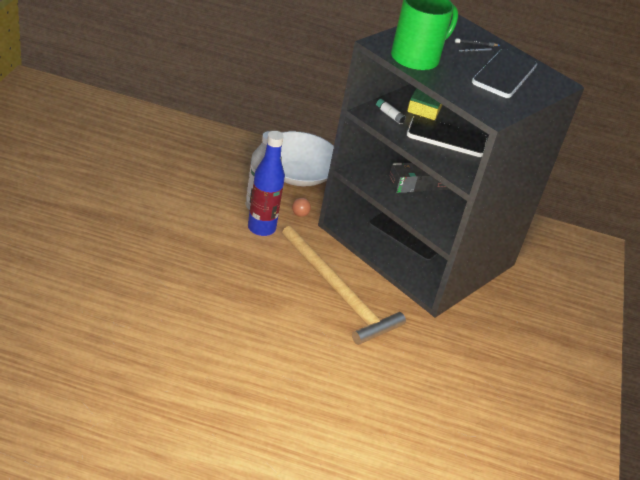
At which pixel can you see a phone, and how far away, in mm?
[447,136], 1752 mm

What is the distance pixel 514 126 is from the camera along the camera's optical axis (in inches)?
61.93

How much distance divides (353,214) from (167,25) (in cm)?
220.9

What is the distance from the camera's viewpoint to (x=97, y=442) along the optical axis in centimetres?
148.9

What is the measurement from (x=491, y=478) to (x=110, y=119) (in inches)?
46.38

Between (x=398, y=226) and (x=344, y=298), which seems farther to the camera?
(x=398, y=226)

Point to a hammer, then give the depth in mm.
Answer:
(346, 293), 1802 mm

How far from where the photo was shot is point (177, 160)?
2.072 m

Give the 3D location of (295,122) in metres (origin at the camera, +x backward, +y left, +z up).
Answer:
(-3.524, 0.092, 0.442)

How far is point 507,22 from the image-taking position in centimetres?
443.7

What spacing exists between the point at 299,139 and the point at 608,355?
825 millimetres

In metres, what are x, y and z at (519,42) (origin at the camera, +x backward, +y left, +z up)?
(-4.301, -0.915, 0.906)

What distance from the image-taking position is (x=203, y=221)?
1931 millimetres

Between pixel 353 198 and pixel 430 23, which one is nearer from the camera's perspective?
pixel 430 23

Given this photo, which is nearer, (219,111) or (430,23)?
(430,23)

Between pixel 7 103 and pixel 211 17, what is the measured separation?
2018mm

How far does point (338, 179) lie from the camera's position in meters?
1.904

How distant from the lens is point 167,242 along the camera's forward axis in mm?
1866

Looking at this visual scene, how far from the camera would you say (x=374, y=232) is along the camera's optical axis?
1.970 meters
